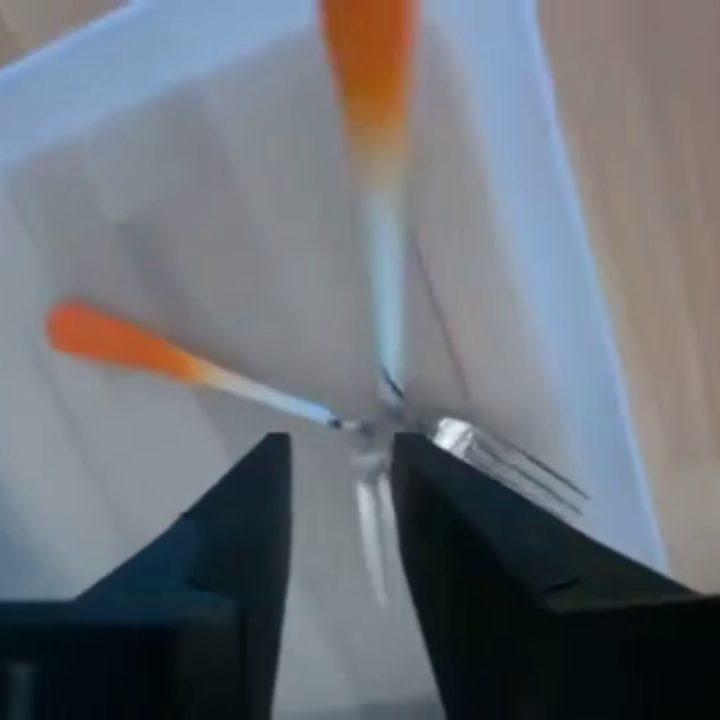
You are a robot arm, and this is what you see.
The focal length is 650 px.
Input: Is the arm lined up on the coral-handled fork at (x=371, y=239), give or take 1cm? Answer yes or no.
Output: no
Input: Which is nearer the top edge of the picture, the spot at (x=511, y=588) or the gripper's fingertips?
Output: the gripper's fingertips
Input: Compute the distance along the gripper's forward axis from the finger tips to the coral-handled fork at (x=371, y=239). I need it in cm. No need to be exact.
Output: 9cm
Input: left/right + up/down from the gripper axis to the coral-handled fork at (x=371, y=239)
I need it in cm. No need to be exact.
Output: 1cm to the right / 2cm up
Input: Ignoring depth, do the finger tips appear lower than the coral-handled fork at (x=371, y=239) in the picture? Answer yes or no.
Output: yes
